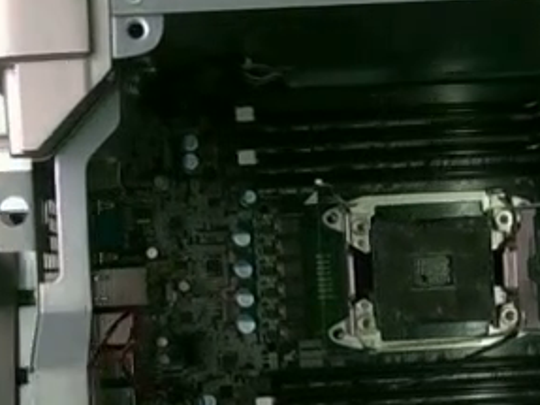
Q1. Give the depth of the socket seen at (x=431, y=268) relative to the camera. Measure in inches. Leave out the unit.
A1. 14.6

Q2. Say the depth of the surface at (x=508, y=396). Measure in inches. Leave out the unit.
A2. 14.5

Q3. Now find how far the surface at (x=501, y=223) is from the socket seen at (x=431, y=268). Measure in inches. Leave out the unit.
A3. 1.6

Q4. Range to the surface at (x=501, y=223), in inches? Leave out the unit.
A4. 14.7

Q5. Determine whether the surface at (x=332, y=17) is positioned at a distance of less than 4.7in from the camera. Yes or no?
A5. No

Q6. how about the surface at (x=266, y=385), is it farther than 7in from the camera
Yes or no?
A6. Yes

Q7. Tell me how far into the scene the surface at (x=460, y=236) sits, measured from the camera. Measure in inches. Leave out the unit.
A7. 14.6

